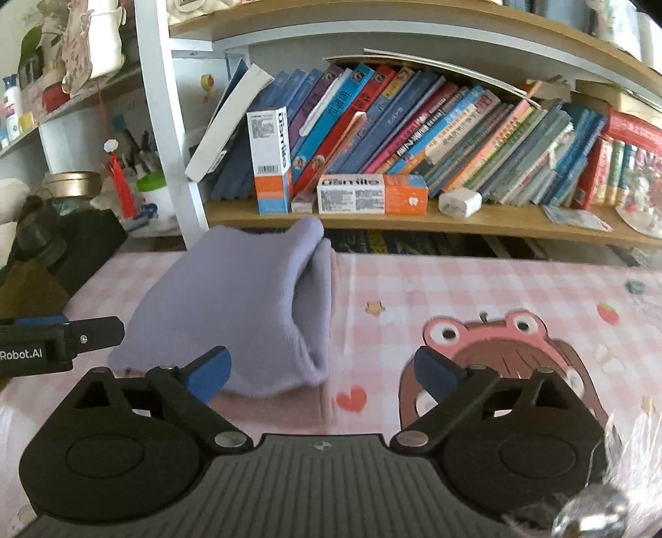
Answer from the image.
please estimate depth for the spot at column 391, row 65
Answer: Somewhere near 33.5 cm.
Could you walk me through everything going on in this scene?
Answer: A two-fingered black gripper points toward a table covered with a pink cloth, where a folded lavender fabric item is lying. Behind the table, a wooden shelf holds a long row of books along with a couple of white and orange boxes. More assorted items sit on the shelves at the left, and some crinkly clear plastic shows at the lower right.
Based on this photo, what's the distance between the pink frog cartoon @ column 488, row 344 and the spot at column 481, row 182?
Answer: Estimated: 25.8 cm.
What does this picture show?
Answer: It shows a black robot gripper in front of a table with folded fabric on it and a shelf full of books behind.
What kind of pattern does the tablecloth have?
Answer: It has a pink and white checked pattern with cartoon pictures on it.
I need to know which of the spot at column 287, row 65 and the spot at column 114, row 107 is farther from the camera.
Answer: The farther one is the spot at column 114, row 107.
Depth-wise, the pink frog cartoon @ column 488, row 344 or the spot at column 252, row 363: which comes first?
Answer: The nearer one is the spot at column 252, row 363.
